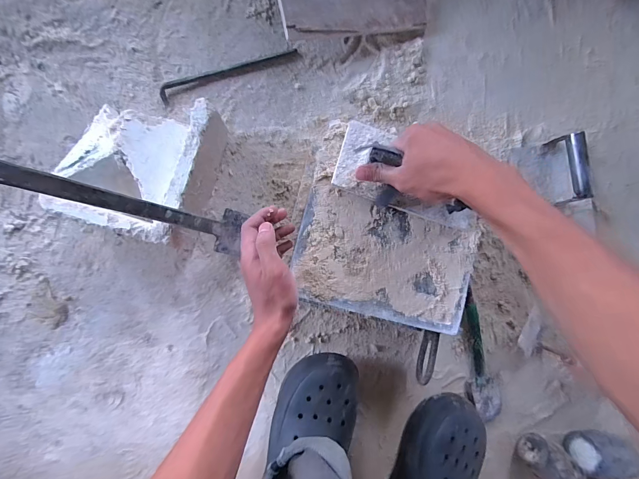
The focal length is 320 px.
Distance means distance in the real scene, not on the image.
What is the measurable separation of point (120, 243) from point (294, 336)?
1.002ft

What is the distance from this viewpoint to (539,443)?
1.740 ft

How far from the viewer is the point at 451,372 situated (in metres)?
0.537

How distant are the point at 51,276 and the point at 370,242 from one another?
47.9 centimetres

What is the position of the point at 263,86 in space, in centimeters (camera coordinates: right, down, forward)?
(-9.3, -25.2, 52.1)

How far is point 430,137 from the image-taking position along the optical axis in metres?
0.312

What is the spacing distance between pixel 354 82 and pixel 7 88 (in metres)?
0.554

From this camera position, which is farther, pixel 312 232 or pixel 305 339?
pixel 305 339

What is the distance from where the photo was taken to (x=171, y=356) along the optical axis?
0.487 m

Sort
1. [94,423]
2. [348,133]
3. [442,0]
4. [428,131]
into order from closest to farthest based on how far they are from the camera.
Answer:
[428,131], [348,133], [94,423], [442,0]

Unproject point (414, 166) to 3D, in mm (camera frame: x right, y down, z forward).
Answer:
(95, -74, 317)

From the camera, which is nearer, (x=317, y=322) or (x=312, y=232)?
(x=312, y=232)

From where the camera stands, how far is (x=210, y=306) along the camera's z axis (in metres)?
0.498

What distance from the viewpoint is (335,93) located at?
535mm

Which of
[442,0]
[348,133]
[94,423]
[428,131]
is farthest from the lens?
[442,0]

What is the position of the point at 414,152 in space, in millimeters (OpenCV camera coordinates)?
(95, -87, 315)

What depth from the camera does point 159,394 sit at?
1.573 feet

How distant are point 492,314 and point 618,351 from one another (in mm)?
349

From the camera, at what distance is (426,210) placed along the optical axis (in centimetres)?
39.4

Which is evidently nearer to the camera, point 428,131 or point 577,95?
point 428,131

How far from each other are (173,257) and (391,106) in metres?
0.432

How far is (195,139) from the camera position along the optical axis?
0.408m

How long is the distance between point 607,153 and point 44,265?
0.969 m
